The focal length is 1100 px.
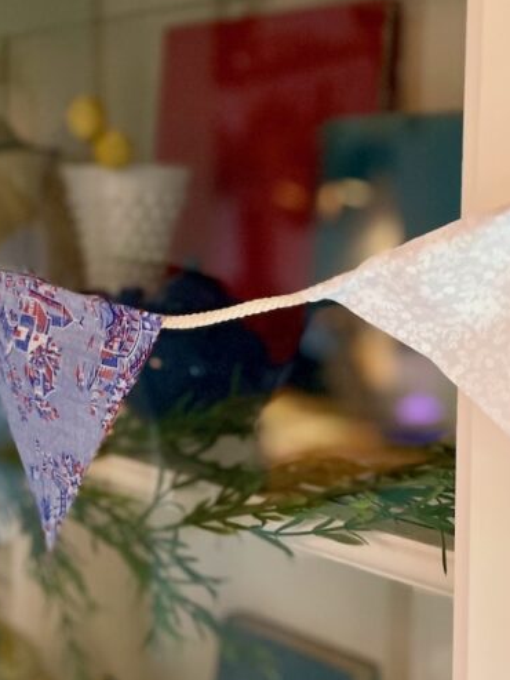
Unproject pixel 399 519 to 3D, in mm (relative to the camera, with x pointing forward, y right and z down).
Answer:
(584, 74, 93)

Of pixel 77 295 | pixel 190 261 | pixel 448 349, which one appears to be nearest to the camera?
pixel 448 349

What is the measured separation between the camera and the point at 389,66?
2.54 ft

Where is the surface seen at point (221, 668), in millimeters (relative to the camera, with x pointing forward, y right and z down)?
(914, -28, 268)

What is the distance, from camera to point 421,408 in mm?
682

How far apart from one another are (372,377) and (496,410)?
292 mm

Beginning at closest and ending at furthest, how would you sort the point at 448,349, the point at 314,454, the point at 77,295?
the point at 448,349 < the point at 77,295 < the point at 314,454

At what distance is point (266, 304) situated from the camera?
47 cm

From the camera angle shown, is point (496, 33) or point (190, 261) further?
point (190, 261)

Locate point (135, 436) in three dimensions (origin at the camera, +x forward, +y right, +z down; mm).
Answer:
(798, -87, 70)

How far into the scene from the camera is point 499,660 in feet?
1.61

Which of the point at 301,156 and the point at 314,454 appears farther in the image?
the point at 301,156

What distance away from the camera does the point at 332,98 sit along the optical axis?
2.71ft

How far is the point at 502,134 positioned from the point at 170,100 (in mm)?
504

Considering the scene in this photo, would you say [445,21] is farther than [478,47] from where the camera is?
Yes

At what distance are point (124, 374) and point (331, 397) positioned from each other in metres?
0.23

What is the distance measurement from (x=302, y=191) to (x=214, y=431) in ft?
0.70

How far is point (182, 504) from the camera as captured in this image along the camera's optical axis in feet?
2.48

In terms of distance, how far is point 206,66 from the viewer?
903mm

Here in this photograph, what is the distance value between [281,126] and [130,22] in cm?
15

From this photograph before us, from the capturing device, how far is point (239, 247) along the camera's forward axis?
854 millimetres

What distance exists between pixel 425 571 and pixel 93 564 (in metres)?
0.37

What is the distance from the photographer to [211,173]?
907mm
